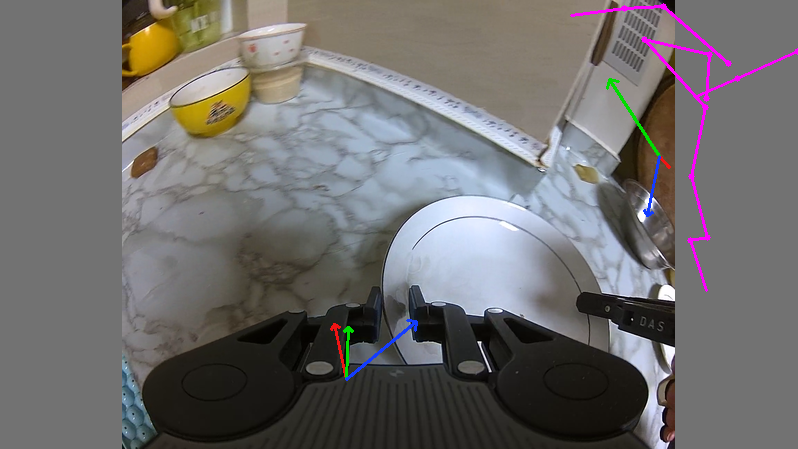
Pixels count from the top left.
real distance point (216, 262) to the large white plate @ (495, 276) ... 25.5 cm
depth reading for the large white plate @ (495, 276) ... 21.1 cm
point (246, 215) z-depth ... 23.4 cm
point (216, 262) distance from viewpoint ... 19.9 cm
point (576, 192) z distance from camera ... 34.4 cm
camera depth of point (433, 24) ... 23.5 cm
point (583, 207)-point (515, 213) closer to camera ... point (515, 213)
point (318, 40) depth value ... 34.9 cm
